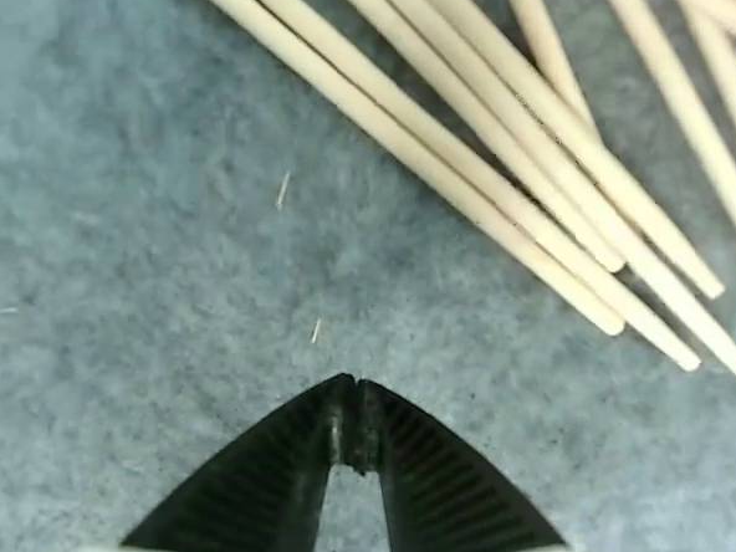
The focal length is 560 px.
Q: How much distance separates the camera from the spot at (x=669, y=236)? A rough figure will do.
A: 13 cm
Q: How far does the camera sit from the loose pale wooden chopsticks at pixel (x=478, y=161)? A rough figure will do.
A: 13 cm
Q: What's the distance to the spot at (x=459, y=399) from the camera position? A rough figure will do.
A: 14 cm
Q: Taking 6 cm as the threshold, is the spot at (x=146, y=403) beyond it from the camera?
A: yes
